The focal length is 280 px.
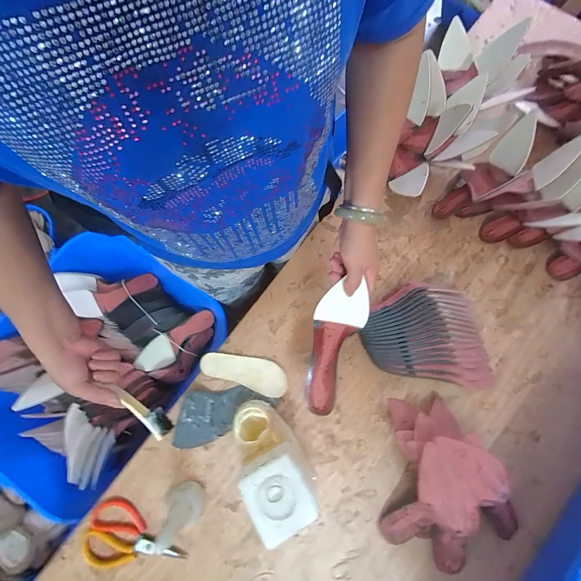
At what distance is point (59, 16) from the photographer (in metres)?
0.138

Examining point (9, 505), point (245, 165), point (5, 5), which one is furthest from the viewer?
point (9, 505)

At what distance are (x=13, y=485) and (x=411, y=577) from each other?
86.2 centimetres

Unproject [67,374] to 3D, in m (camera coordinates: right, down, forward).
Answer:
(-0.312, 0.118, 0.399)

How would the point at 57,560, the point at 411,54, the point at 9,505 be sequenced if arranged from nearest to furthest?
1. the point at 411,54
2. the point at 57,560
3. the point at 9,505

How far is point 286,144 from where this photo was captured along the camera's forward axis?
226 mm

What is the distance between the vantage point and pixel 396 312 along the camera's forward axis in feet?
1.950

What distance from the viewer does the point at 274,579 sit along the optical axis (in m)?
0.538

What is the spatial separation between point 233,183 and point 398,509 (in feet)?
2.110

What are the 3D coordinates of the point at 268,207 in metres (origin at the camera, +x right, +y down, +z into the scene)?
(-0.024, -0.089, 0.305)

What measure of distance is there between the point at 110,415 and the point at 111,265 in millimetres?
410

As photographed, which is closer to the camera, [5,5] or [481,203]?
[5,5]

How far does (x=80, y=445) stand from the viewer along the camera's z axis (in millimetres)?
674

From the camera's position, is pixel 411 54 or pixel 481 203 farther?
pixel 481 203

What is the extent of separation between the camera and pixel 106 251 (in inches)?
31.19

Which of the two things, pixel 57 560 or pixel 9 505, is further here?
pixel 9 505

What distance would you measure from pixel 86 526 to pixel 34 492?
224 mm

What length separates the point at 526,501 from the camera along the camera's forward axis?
0.576m

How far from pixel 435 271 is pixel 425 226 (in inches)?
4.41

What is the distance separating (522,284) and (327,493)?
2.100 feet

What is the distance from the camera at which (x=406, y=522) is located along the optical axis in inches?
20.96

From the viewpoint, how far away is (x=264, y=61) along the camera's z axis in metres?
0.175

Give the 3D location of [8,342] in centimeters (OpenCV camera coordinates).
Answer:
(-72.5, 13.3, 73.4)
